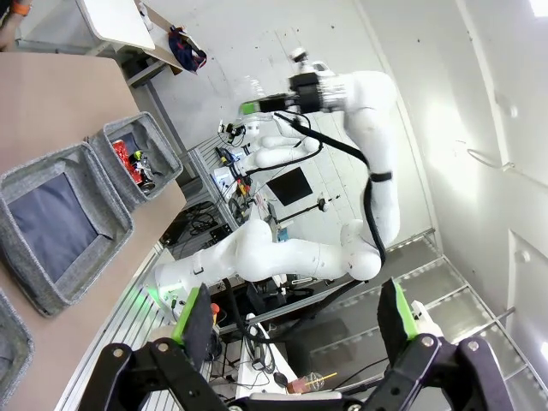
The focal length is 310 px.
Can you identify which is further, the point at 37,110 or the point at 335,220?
the point at 335,220

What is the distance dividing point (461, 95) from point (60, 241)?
285.2 centimetres

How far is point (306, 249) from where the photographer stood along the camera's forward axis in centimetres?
86.5

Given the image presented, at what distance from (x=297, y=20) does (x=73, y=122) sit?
123.03 inches

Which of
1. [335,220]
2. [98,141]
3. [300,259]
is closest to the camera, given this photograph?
[98,141]

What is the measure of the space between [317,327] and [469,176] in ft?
7.616

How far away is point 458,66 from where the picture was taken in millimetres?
2086

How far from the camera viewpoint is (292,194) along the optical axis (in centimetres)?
303.6

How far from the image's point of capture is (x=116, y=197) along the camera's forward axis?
588 millimetres

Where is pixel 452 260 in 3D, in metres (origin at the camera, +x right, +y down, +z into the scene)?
(2.259, 0.648, 3.562)

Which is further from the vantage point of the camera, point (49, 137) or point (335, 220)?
point (335, 220)

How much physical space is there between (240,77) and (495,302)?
3826 millimetres

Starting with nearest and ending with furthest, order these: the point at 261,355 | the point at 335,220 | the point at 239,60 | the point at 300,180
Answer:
the point at 261,355 < the point at 300,180 < the point at 239,60 < the point at 335,220

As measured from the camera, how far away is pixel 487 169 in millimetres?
2282

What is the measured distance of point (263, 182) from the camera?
3.158 m

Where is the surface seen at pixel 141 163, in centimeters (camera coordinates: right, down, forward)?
(-37.9, -13.0, 80.4)

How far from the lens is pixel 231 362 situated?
1.102m

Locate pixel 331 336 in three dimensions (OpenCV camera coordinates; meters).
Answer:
(0.599, 1.406, 3.242)

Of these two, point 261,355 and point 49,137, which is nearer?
point 49,137

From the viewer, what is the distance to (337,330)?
3290mm

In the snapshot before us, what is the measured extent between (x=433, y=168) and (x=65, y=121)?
352.4 centimetres

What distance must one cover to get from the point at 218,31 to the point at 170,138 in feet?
4.428

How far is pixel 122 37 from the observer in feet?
3.336
